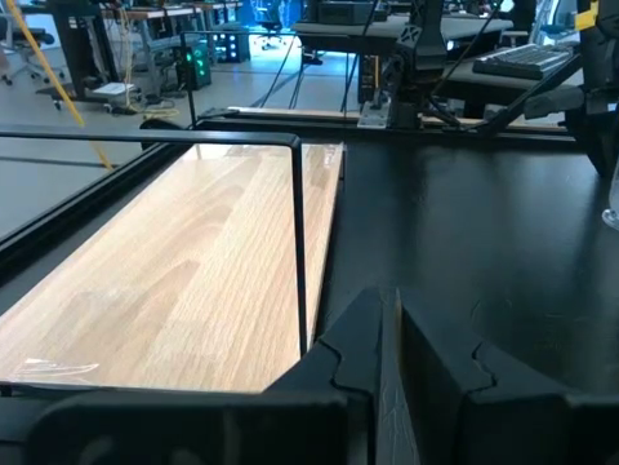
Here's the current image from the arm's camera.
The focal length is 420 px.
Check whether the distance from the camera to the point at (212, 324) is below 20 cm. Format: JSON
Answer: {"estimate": false}
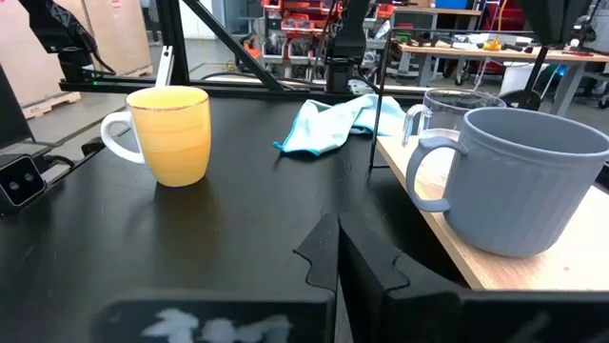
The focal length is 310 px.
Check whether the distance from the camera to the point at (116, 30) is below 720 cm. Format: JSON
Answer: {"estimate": true}
